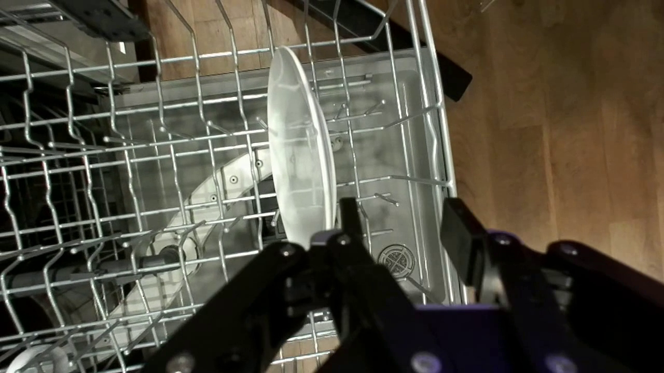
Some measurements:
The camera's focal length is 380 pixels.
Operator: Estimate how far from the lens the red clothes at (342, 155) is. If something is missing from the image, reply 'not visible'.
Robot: not visible
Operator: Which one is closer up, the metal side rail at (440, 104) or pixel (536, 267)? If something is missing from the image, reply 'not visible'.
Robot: pixel (536, 267)
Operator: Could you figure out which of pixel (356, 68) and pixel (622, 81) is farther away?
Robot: pixel (622, 81)
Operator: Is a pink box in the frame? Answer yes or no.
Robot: no
